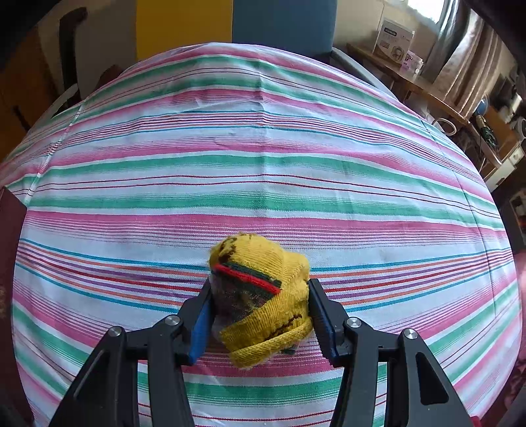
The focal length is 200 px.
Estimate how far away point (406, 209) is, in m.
0.17
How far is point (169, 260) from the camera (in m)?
0.13
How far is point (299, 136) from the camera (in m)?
0.20
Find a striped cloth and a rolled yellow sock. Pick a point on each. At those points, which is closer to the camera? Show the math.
Striped cloth: pixel (263, 164), depth ≈ 17.3 cm
Rolled yellow sock: pixel (263, 296), depth ≈ 8.8 cm
Depths: 8.8 < 17.3
Closer: rolled yellow sock
